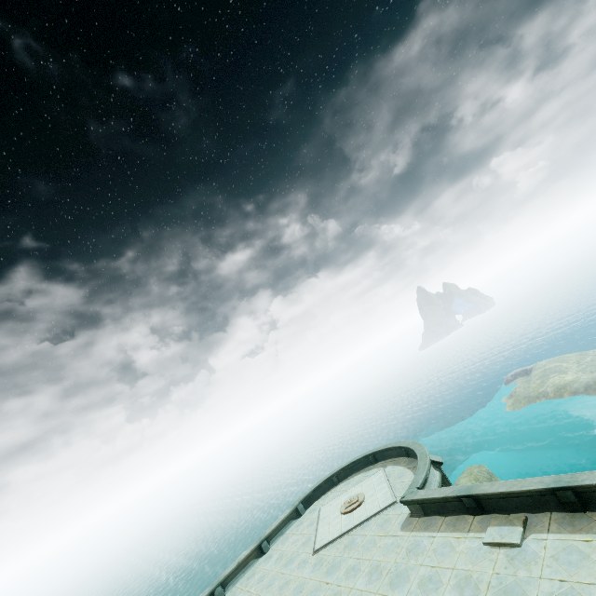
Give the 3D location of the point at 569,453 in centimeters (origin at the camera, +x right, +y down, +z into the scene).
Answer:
(2938, 1678, 3225)

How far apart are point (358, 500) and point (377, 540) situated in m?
4.82

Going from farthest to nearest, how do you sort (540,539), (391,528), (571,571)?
(391,528) > (540,539) > (571,571)

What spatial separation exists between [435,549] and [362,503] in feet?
25.6

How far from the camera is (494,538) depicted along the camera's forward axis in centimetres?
1080

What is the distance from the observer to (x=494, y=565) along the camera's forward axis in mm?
9977

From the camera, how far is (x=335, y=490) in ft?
79.4

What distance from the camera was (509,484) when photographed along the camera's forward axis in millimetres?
11750

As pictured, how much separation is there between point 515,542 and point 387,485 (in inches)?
399

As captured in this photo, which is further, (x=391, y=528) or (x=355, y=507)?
(x=355, y=507)

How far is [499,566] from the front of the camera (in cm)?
985

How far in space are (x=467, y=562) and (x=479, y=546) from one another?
32.1 inches

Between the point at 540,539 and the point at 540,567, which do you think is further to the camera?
the point at 540,539

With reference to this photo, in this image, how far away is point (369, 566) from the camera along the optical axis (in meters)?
13.5

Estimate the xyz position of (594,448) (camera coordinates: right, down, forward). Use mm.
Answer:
(31912, 16182, 32062)

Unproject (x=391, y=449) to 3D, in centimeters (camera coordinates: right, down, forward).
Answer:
(734, 1187, 2338)

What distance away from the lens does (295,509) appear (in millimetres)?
23391

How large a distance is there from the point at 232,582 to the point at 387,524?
1159 centimetres

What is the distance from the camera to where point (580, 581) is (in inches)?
319

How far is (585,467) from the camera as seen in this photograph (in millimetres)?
30219

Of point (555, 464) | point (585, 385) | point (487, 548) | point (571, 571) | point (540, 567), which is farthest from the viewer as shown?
point (585, 385)

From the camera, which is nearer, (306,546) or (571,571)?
(571,571)

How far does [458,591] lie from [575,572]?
3.54 metres
